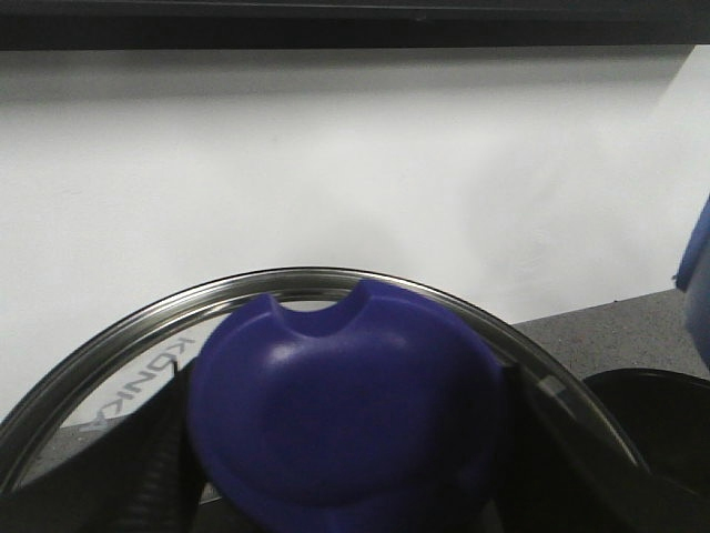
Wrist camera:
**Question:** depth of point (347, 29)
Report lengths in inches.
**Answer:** Approximately 11 inches.

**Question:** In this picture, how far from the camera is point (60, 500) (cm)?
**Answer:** Roughly 6 centimetres.

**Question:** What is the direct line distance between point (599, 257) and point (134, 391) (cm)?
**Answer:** Approximately 52 centimetres.

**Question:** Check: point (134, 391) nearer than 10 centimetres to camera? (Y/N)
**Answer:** N.

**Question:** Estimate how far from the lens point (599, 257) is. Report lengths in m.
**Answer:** That's 0.57 metres.

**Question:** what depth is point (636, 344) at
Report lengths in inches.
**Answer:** The depth is 22 inches.

